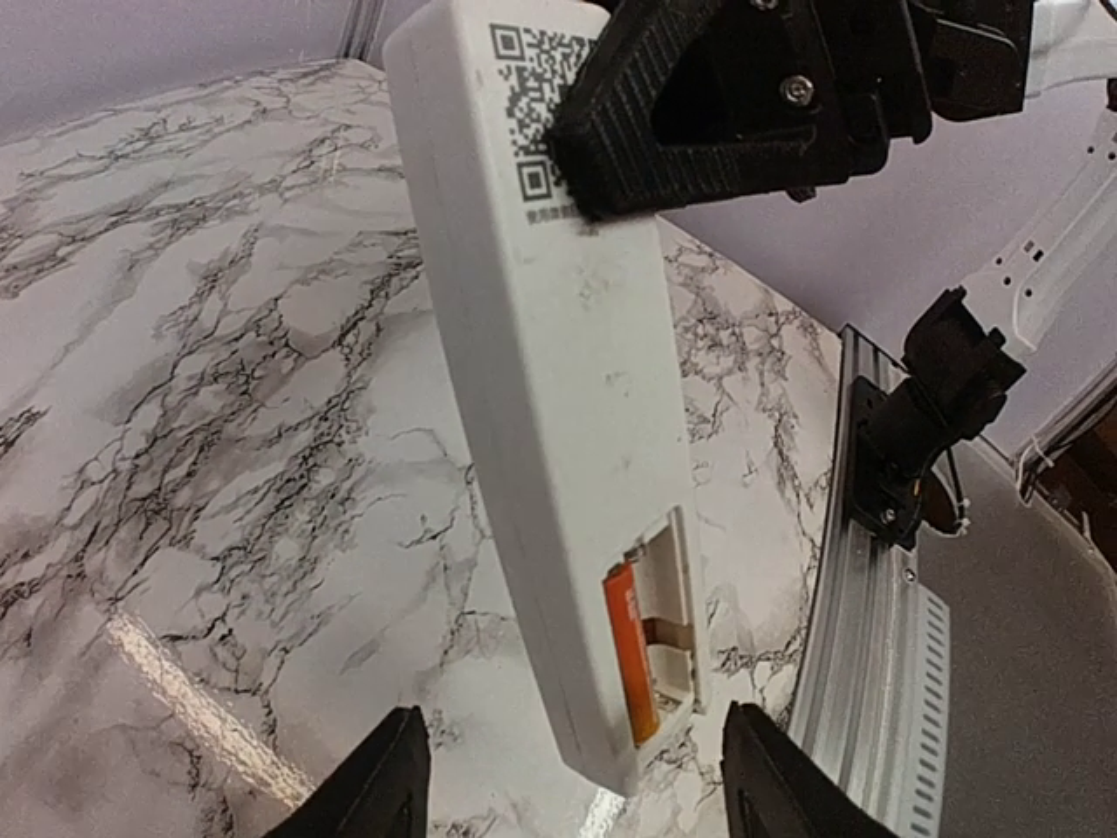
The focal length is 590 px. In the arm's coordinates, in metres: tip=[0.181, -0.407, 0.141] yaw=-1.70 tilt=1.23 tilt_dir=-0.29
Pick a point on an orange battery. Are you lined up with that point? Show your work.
Orange battery: pixel (622, 603)
Going straight down, the gripper lands at: (433, 813)
Offset right in the picture ~ 0.003 m
Offset up in the picture ~ 0.019 m
Picture right, in the arm's axes = (cos(yaw), sin(yaw)) = (cos(-1.70), sin(-1.70)) = (-0.129, -0.992)
Picture up, in the arm's axes = (-sin(yaw), cos(yaw)) = (0.992, -0.129)
Move = offset right * picture right + offset up * picture up = 0.003 * (-0.129, -0.992) + 0.019 * (0.992, -0.129) = (0.018, -0.005) m
Goal = tip + move = (0.181, -0.407) + (0.018, -0.005) = (0.199, -0.412) m
Distance to move = sqrt(0.018**2 + (-0.005)**2) = 0.019 m
Lined up (within 0.02 m)? 0.019 < 0.02, so yes
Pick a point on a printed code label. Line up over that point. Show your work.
Printed code label: pixel (541, 60)
Going straight down, the gripper lands at: (433, 813)
Offset right in the picture ~ -0.039 m, ignoring height (the point only appears right of the landing spot because of the viewpoint)
Offset up in the picture ~ 0.057 m
Picture right, in the arm's axes = (cos(yaw), sin(yaw)) = (cos(-1.70), sin(-1.70)) = (-0.129, -0.992)
Picture up, in the arm's axes = (-sin(yaw), cos(yaw)) = (0.992, -0.129)
Move = offset right * picture right + offset up * picture up = -0.039 * (-0.129, -0.992) + 0.057 * (0.992, -0.129) = (0.062, 0.031) m
Goal = tip + move = (0.181, -0.407) + (0.062, 0.031) = (0.243, -0.376) m
Distance to move = sqrt(0.062**2 + 0.031**2) = 0.069 m
Already lined up (within 0.02 m)? 0.069 >= 0.02, so no
